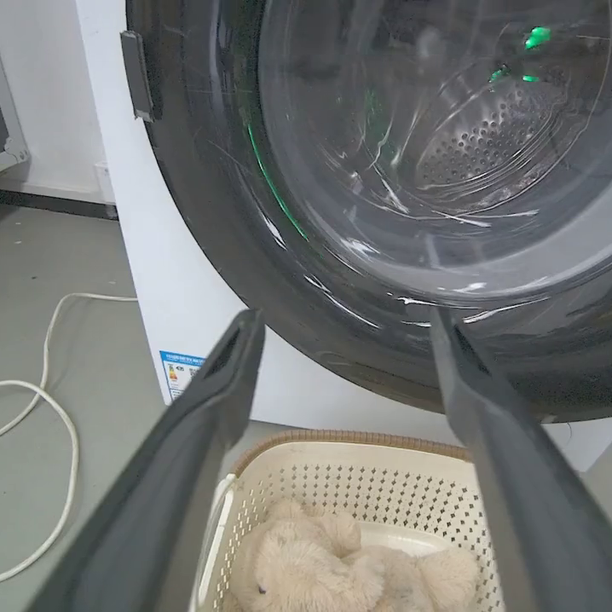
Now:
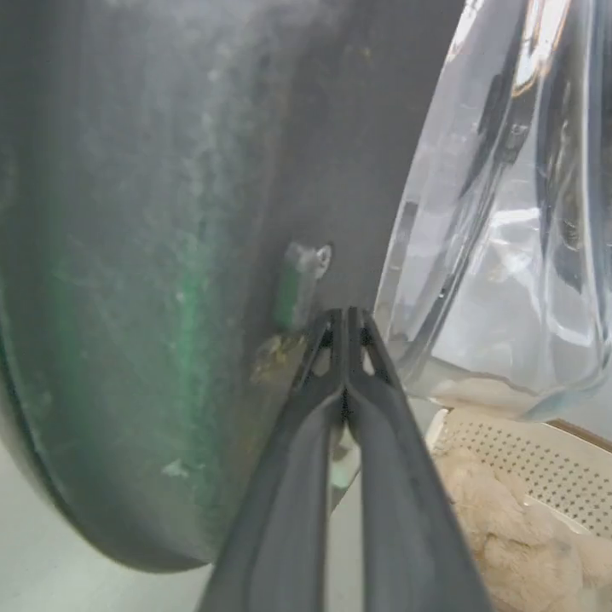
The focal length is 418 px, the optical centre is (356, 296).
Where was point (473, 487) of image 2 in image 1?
[282, 563]
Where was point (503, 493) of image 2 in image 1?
[318, 558]
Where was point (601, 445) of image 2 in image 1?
[424, 448]
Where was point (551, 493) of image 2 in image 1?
[394, 514]
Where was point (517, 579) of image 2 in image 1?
out of view
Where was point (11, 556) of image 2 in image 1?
out of view
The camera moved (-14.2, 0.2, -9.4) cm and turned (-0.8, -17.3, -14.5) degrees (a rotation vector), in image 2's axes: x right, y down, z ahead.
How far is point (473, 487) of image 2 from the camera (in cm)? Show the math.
Match in image 1: (282, 563)
Lens distortion: small
Corrected for the turn = (282, 563) rotated by (0.8, 17.3, 14.5) degrees = (346, 537)
Disparity in x = 346 − 473 = -127 px
Pixels from centre = 346 − 356 = -10 px
Depth = (focal length × move right − pixels from centre × move ahead) / disparity = (418 × (-14.2) − (-10) × (-9.4)) / (-127) = (-5935.6 − 94) / (-127) = -6029.6 / (-127) = 47.5 cm
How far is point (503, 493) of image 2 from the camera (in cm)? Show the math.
Match in image 1: (318, 558)
Lens distortion: small
Corrected for the turn = (318, 558) rotated by (0.8, 17.3, 14.5) degrees = (380, 547)
Disparity in x = 380 − 503 = -123 px
Pixels from centre = 380 − 356 = 24 px
Depth = (focal length × move right − pixels from centre × move ahead) / disparity = (418 × (-14.2) − 24 × (-9.4)) / (-123) = (-5935.6 − (-225.6)) / (-123) = -5710 / (-123) = 46.4 cm
